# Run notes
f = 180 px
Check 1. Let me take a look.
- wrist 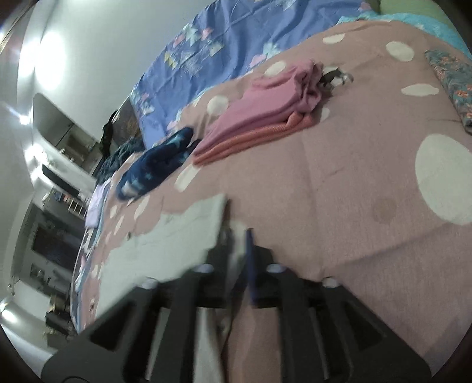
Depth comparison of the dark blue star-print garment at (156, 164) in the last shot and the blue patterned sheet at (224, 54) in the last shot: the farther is the blue patterned sheet.
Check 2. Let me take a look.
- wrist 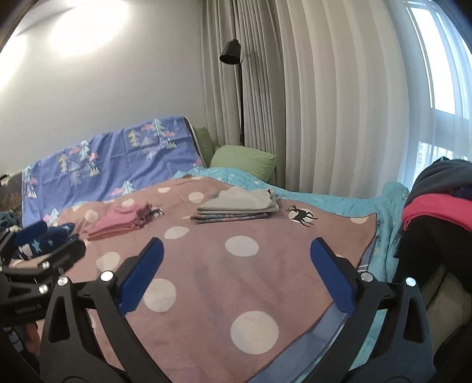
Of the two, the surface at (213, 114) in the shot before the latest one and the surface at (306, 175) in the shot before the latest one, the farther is the surface at (213, 114) in the shot before the latest one.
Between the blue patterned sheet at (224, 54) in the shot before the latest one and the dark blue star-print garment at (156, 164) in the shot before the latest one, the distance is 65.9 centimeters.
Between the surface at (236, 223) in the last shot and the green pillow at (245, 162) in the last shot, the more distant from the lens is the green pillow at (245, 162) in the last shot.
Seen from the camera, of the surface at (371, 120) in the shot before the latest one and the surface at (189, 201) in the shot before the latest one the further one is the surface at (189, 201) in the shot before the latest one.
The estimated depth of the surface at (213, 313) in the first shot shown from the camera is 10.9 centimeters.
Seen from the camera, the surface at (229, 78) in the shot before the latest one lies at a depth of 73.4 centimeters.
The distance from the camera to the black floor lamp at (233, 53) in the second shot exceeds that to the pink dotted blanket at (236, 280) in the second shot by 53.1 centimeters.
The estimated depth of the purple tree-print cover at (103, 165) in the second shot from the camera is 95.8 centimeters.
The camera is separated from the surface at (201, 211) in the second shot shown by 49.6 centimeters.
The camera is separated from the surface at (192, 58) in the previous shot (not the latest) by 74.5 centimeters.
